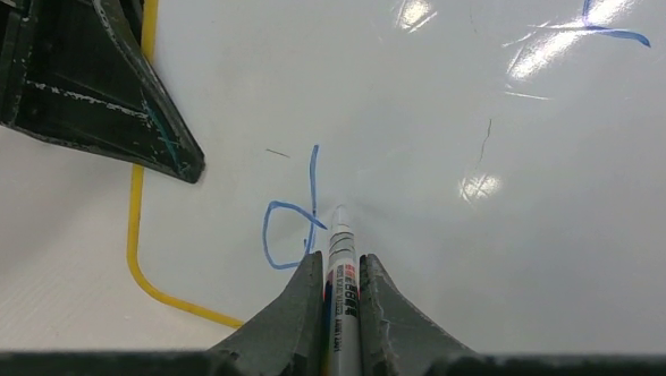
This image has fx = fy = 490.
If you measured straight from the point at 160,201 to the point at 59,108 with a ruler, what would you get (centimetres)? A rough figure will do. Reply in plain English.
I'd say 6 cm.

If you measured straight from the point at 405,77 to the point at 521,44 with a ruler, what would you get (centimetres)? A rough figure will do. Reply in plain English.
I'd say 5 cm.

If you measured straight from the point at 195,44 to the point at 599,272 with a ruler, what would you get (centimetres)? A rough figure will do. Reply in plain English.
I'd say 21 cm.

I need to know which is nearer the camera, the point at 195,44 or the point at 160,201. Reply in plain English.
The point at 195,44 is closer to the camera.

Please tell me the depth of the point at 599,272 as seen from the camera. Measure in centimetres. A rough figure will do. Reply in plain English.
Roughly 21 cm from the viewpoint.

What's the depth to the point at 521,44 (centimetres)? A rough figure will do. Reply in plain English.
19 cm, roughly.

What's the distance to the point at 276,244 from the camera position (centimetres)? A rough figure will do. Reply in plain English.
Roughly 25 cm from the viewpoint.

